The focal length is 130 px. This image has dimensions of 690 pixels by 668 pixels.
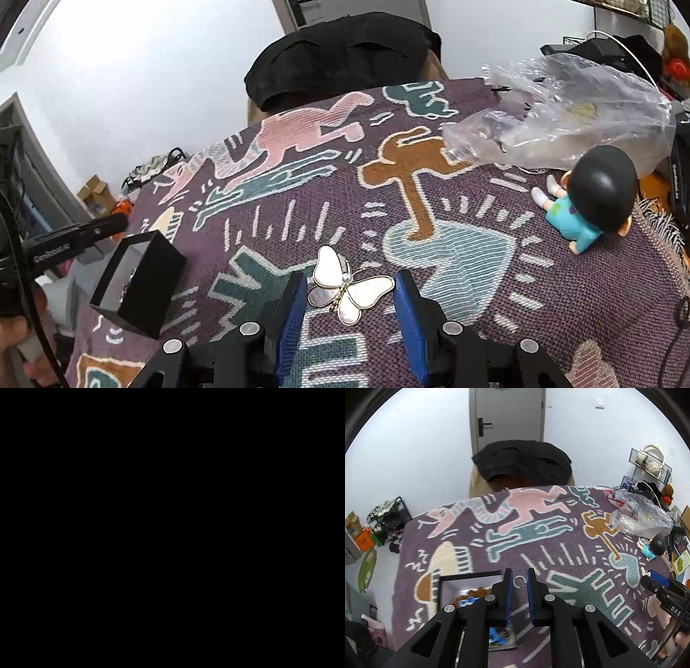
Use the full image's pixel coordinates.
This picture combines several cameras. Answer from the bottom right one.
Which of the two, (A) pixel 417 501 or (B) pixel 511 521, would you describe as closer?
(B) pixel 511 521

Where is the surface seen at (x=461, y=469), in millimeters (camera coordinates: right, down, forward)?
(-674, -804, 1308)

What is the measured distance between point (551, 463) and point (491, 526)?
44.0 centimetres

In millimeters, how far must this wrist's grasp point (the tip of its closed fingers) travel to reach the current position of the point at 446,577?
127

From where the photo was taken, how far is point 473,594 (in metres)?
0.196

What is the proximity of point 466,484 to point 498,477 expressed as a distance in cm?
117.6

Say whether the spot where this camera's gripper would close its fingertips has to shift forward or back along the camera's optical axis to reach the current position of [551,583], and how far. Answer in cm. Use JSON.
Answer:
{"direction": "forward", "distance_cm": 10.5}

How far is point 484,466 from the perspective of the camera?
0.486m

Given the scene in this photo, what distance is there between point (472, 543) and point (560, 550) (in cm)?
20.3

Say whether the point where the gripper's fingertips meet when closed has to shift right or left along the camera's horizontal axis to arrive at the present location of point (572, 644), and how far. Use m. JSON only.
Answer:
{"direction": "right", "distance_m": 0.024}

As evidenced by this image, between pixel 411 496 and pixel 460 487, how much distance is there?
679mm

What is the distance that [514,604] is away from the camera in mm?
208

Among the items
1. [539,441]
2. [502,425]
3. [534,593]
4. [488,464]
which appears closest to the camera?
[534,593]

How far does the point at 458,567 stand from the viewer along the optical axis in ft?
0.830

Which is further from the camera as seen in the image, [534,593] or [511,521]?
[511,521]

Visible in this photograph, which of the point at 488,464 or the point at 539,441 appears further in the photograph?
the point at 539,441

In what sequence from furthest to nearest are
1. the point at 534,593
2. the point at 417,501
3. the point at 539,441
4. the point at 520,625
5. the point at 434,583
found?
the point at 417,501 → the point at 539,441 → the point at 434,583 → the point at 520,625 → the point at 534,593

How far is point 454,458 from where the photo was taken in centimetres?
117.7

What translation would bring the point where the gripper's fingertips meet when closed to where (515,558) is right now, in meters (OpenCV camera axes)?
(-0.006, 0.009, 0.143)

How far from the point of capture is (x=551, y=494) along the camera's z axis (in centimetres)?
41.8

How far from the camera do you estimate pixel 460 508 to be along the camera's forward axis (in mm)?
362

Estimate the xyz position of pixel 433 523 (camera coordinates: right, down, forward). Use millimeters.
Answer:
(-255, -44, 335)

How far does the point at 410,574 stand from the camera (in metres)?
0.225

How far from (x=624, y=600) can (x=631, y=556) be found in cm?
14.5

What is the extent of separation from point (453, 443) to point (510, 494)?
130.5 cm

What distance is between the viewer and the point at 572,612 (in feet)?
0.217

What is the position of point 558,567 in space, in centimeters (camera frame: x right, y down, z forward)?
(8.2, 6.1, 25.9)
